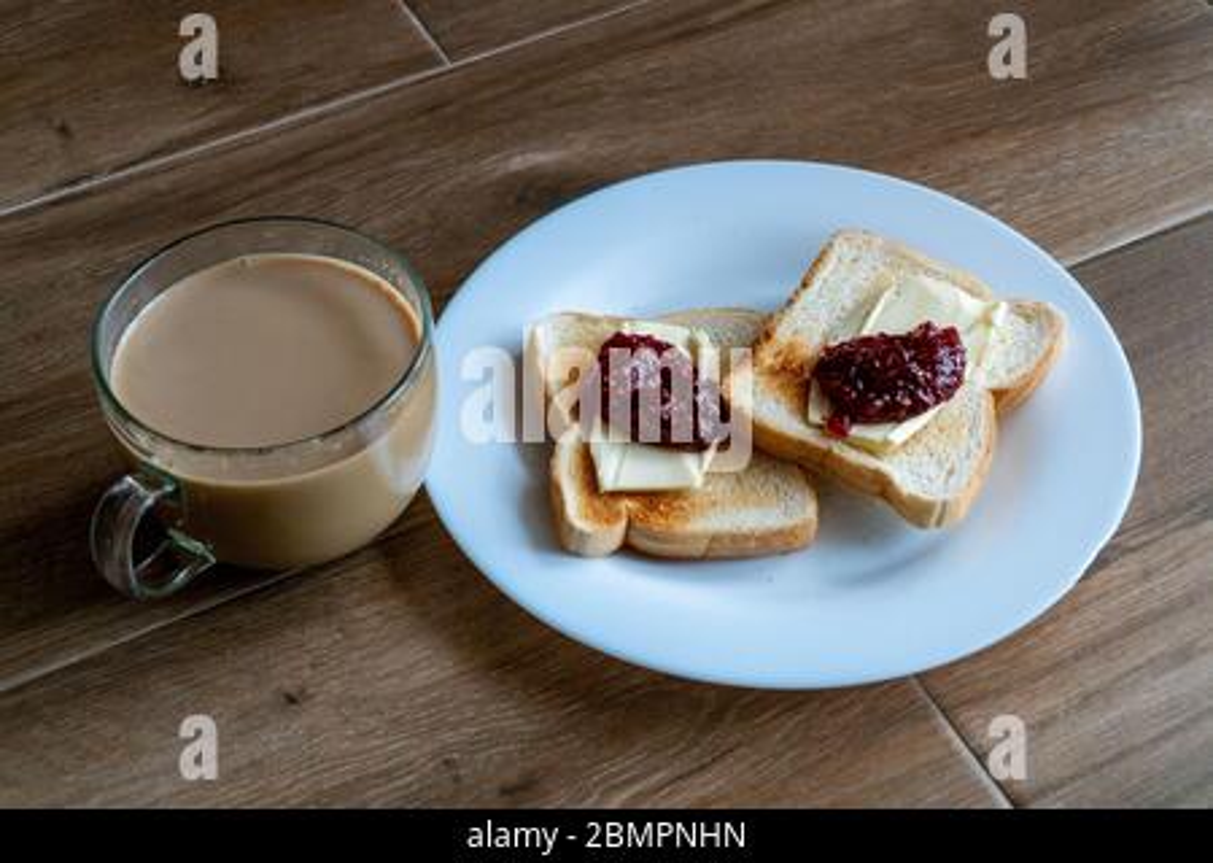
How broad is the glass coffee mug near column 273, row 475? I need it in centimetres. Around 11.7 centimetres
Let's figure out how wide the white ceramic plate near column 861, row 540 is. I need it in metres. Around 0.245 metres
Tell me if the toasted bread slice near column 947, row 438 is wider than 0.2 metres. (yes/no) No
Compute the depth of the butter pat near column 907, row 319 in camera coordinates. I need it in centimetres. Around 88.3 centimetres
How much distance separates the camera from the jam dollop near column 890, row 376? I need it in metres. Around 0.851 metres
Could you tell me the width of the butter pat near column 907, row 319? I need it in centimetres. Around 4.3 centimetres
